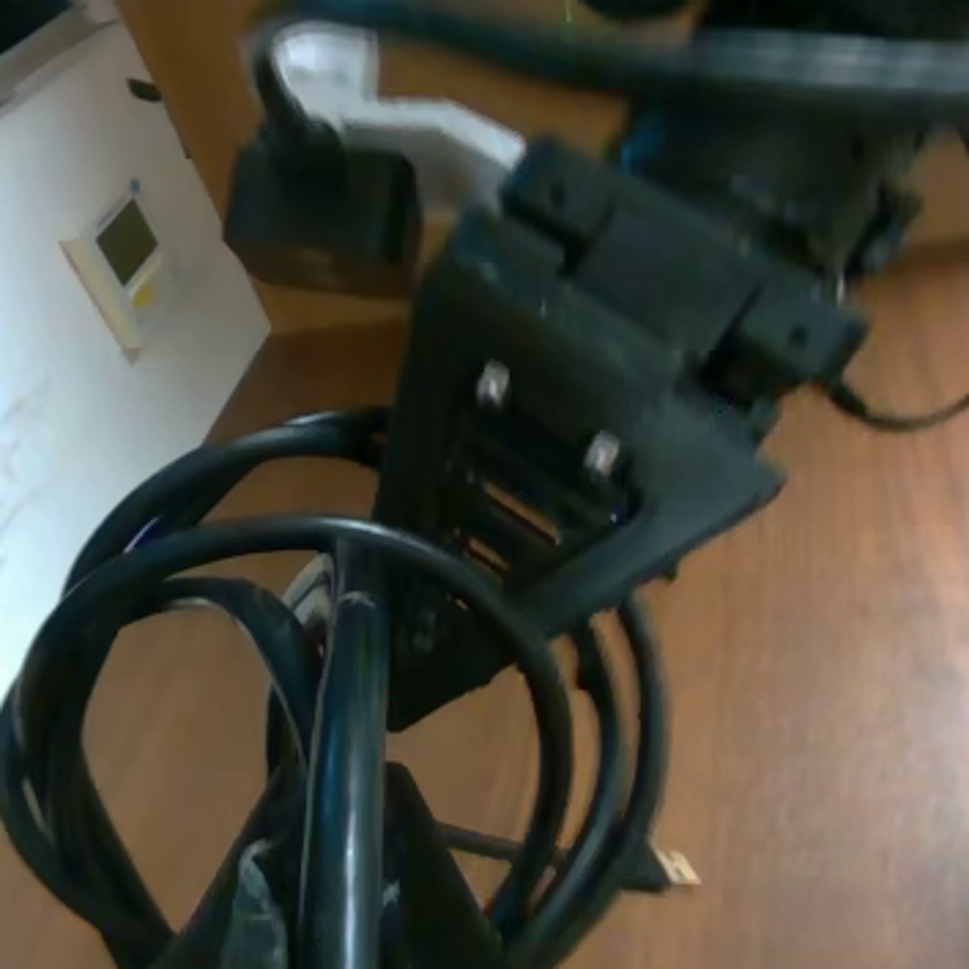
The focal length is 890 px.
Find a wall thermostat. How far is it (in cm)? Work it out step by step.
Location: (119, 258)
Edges: (99, 217), (163, 325)
Size in pixels = √((163 - 99)² + (325 - 217)²) = 126 px
Real size ≈ 11.7 cm
Distance = focal length · real size / size in pixels = 890 · 11.7 / 126 = 82.6 cm
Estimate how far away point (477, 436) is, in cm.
15.4
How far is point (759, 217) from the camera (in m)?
0.166
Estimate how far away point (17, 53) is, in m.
0.806
